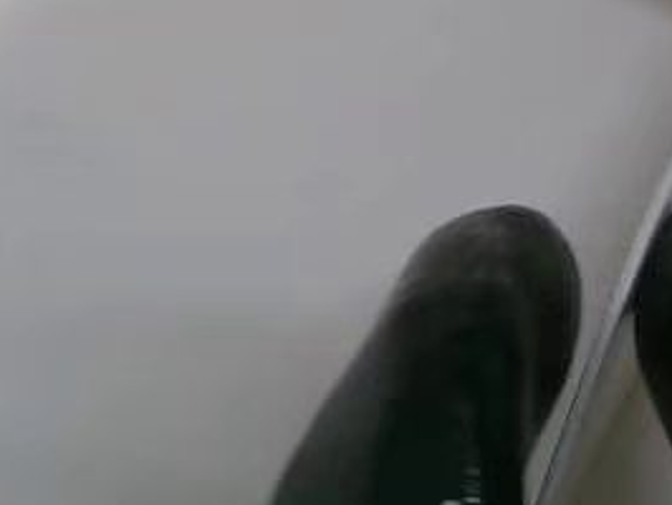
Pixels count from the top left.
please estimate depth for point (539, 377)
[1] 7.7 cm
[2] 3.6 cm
1
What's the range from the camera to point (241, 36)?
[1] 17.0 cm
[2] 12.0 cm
1
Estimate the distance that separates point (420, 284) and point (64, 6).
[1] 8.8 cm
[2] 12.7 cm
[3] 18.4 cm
2
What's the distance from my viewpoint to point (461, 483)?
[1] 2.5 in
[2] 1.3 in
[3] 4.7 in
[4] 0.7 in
1
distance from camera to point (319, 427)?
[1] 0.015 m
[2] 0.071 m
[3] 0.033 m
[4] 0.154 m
2
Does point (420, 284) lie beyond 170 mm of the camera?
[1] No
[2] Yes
1
